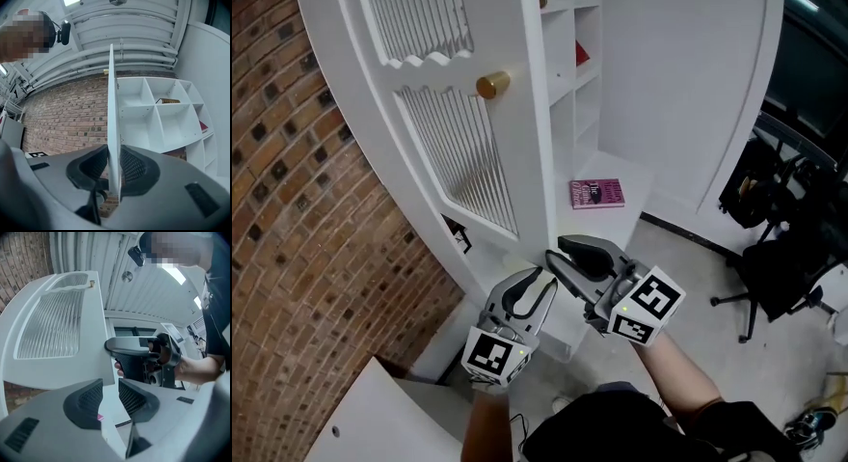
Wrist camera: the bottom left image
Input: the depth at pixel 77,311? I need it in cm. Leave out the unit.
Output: 14.6
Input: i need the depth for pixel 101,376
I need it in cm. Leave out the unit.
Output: 12.1
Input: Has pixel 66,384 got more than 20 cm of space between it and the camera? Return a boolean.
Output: False
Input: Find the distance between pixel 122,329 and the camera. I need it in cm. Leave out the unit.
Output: 225.9
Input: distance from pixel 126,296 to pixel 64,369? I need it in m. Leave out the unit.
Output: 1.944
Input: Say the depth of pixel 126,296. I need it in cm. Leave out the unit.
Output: 148.6
